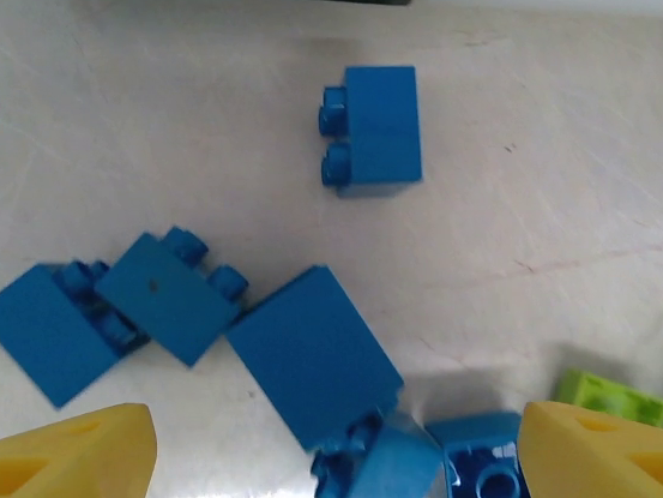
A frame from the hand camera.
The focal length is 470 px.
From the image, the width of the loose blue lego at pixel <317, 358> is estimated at 3.1 centimetres.
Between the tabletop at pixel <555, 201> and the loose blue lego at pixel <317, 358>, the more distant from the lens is the tabletop.
